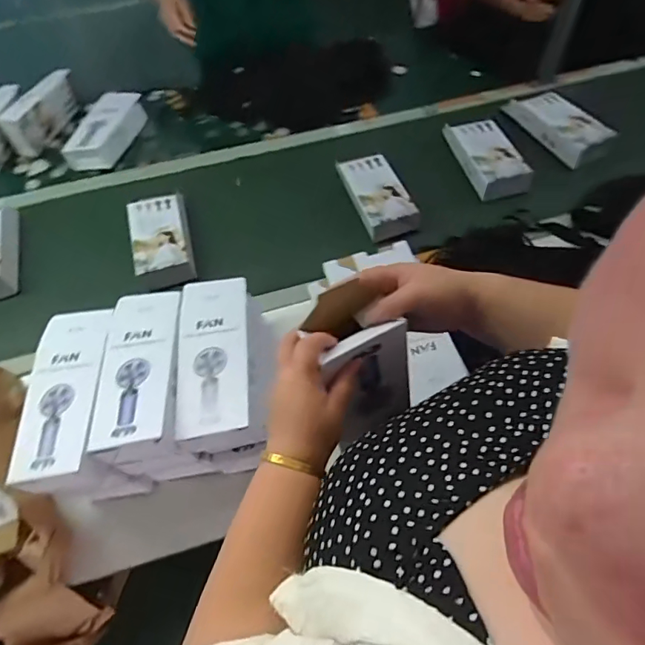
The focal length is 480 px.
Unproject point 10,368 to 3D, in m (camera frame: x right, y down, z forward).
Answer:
(-0.515, 0.075, 0.800)

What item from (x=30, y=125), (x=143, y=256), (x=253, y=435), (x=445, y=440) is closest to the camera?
(x=445, y=440)

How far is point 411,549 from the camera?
0.886ft

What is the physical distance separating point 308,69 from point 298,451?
110.5 centimetres

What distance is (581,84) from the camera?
1.13m

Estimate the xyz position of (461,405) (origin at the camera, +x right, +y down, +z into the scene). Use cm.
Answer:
(10.1, 6.1, 35.2)

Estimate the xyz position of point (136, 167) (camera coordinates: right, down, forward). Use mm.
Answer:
(-404, -336, 1049)

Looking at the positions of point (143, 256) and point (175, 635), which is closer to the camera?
point (143, 256)

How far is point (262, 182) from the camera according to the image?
1189 millimetres

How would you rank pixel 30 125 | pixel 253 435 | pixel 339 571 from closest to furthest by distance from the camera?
pixel 339 571
pixel 253 435
pixel 30 125

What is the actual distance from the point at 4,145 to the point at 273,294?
700mm

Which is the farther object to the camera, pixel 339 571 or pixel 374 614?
pixel 339 571

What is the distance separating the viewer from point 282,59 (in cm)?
120.8

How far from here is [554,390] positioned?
0.33 meters

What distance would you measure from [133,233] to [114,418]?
1.351 feet

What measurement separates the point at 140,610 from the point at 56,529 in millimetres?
593

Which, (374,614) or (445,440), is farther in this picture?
(445,440)

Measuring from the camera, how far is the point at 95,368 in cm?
63.9

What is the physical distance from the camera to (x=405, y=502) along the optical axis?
0.30 meters

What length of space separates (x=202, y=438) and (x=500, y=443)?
0.39 meters

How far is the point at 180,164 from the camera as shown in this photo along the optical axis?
1.06m

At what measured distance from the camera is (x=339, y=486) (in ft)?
1.12

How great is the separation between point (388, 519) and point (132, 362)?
1.495ft
